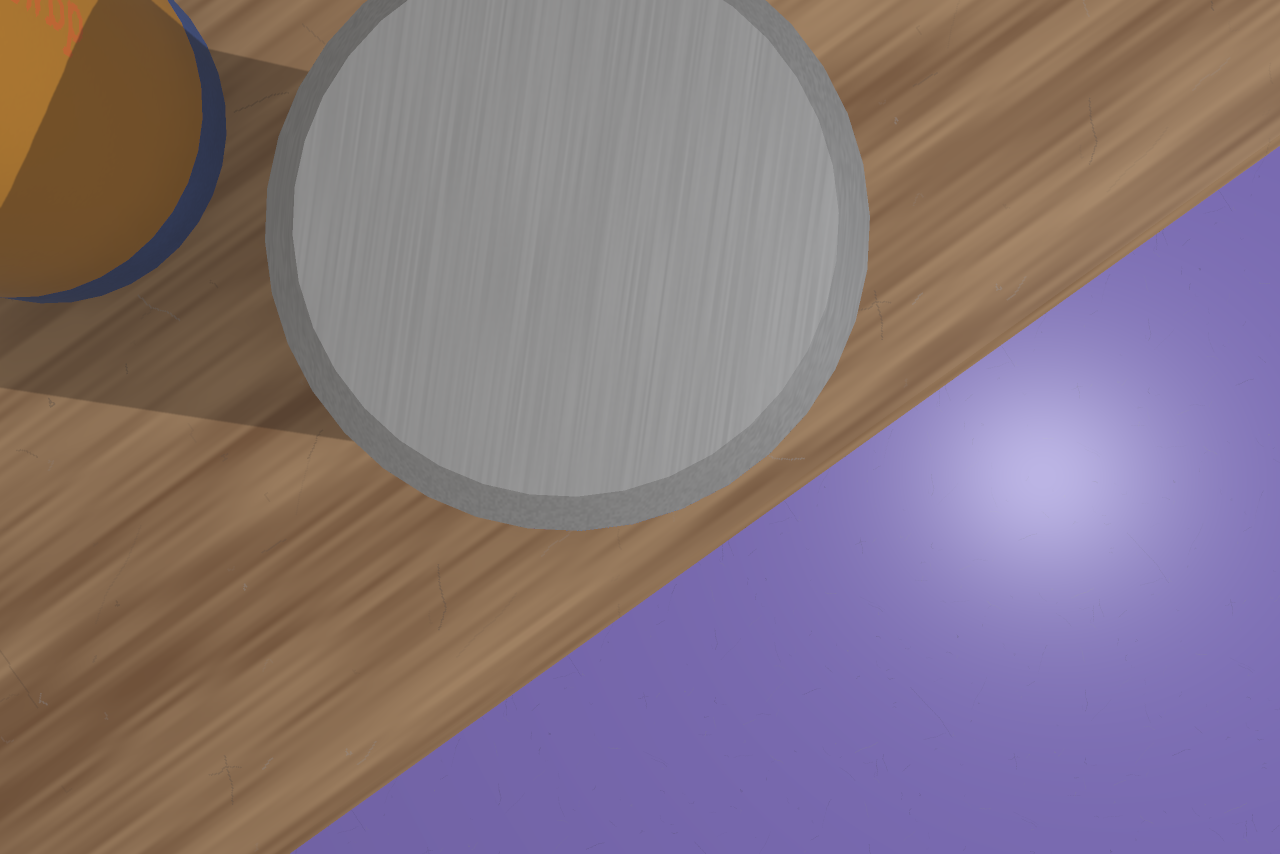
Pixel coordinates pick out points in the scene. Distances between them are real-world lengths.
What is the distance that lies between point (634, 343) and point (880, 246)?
5.26 inches

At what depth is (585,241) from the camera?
0.143m

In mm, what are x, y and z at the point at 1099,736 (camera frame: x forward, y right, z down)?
(1173, 400, 270)

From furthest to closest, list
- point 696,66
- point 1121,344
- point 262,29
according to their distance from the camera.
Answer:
point 1121,344 → point 262,29 → point 696,66

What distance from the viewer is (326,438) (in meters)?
0.265

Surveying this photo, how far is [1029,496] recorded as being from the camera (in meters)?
1.169

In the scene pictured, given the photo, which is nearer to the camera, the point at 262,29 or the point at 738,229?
the point at 738,229

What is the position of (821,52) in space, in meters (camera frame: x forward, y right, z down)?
(0.264, 0.036, -0.074)

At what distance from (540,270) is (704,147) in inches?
0.86

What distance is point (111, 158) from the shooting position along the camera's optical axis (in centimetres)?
21.5

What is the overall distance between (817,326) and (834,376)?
0.124 m

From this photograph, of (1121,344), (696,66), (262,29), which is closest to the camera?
(696,66)

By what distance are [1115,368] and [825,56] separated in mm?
979

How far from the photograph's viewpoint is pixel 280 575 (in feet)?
0.870

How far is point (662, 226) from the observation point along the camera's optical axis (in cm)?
14.3

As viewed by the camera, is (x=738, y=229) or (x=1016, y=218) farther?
(x=1016, y=218)

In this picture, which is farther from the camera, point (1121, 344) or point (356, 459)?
point (1121, 344)

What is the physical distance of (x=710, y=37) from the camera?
14.3 cm

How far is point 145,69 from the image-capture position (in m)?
0.220

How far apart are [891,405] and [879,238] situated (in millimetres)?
33

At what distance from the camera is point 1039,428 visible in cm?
116.8

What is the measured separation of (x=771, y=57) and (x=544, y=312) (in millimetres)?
36

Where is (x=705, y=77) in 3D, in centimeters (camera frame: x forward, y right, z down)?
(14.3, 0.7, -3.7)
